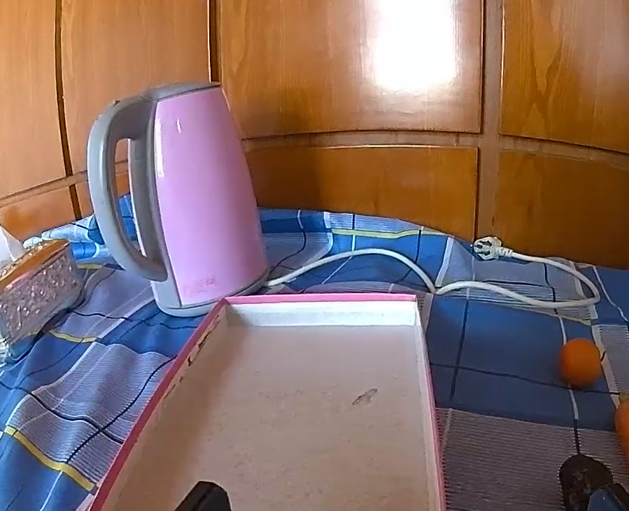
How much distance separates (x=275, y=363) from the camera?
0.34m

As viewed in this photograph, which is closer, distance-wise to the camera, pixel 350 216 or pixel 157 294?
pixel 157 294

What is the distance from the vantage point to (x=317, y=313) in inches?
15.28

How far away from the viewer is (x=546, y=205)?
499mm

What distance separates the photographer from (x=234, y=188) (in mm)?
447

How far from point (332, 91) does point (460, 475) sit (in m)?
0.49

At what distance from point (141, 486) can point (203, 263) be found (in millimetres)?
251

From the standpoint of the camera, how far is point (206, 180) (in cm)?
42.2

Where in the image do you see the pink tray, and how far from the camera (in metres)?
(432, 472), 0.201 metres

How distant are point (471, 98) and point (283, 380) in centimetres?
40.5

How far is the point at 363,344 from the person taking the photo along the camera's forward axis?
0.35 m

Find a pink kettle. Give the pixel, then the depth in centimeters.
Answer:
(194, 200), 42.0 centimeters

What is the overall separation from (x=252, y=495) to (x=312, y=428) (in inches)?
2.60

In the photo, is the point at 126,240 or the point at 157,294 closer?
the point at 126,240

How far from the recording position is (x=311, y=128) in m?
0.58

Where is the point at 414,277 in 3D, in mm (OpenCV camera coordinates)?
(114, 25, 484)

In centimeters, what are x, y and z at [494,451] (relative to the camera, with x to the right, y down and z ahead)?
(11.1, 12.2, 23.2)

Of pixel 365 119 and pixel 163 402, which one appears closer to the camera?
pixel 163 402

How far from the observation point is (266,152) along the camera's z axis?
0.62m
